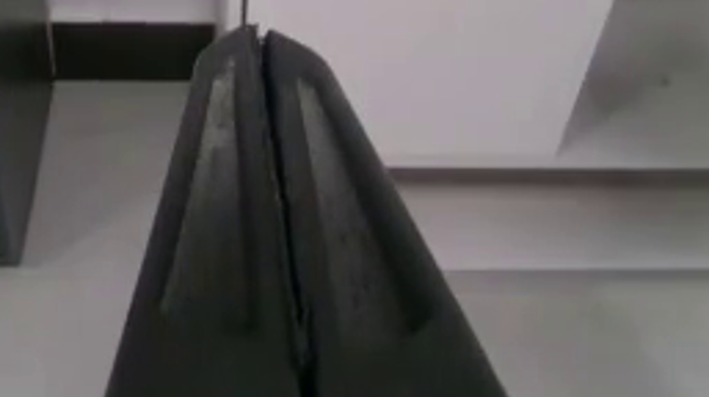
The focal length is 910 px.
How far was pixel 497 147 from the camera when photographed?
66.6 centimetres

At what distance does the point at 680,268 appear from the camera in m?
0.78

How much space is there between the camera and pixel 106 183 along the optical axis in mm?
790

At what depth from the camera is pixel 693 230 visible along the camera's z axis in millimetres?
801

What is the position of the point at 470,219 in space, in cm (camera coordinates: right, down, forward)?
(9.0, 1.5, 77.2)

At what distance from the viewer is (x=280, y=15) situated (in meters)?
0.56

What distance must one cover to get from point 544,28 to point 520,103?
0.06 meters

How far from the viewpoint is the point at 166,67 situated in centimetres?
88.1

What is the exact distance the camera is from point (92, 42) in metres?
0.85

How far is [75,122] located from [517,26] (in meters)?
0.45

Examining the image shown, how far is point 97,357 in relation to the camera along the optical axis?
67.1cm

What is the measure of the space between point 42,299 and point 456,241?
33.5cm

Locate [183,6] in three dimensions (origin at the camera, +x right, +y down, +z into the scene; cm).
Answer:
(-16.4, -18.3, 84.2)

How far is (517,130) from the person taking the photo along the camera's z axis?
25.92 inches

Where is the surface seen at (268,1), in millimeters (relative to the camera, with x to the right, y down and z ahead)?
(-53, -121, 547)

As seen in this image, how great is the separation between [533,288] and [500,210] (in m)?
0.07

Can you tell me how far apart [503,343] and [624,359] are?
8.9 centimetres
